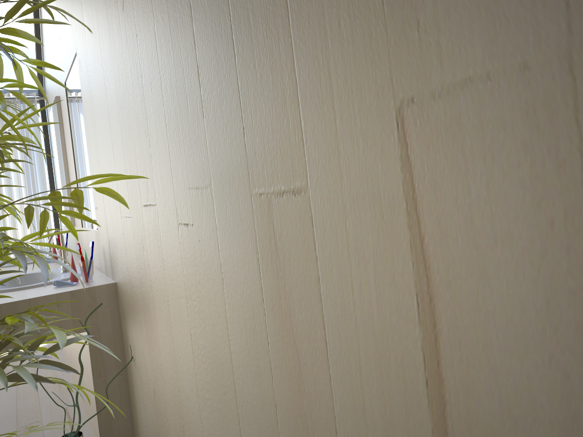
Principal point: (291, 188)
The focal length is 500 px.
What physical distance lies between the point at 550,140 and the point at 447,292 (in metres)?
0.17

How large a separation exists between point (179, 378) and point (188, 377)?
0.09 meters

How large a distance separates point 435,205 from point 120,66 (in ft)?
4.49

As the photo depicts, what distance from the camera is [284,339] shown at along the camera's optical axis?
0.77 metres

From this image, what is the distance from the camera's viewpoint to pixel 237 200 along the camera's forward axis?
0.88 metres

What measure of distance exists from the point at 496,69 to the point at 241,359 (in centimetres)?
73

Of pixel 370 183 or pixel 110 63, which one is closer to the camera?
pixel 370 183

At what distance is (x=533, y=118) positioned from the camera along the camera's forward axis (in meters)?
0.37

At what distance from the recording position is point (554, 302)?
0.37m

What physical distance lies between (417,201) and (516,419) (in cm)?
20

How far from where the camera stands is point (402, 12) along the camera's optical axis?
1.57 ft

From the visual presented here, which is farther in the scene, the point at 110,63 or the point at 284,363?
the point at 110,63

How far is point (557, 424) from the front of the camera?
382 millimetres

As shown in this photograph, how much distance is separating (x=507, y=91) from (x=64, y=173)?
3373mm

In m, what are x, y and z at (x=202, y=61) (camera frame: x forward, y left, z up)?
(0.95, 0.17, 0.24)

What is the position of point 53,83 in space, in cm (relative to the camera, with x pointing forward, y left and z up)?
(360, 170, 75)

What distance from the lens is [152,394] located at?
1.70 metres

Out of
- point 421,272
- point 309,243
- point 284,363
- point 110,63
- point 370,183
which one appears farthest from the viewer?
point 110,63

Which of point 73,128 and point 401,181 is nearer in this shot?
point 401,181

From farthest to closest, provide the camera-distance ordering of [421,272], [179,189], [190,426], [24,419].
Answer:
[24,419], [190,426], [179,189], [421,272]

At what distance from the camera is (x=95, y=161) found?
226 cm

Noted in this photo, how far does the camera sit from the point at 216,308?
40.8 inches

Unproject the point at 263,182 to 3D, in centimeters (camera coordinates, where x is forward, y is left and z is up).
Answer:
(78, 4, 1)
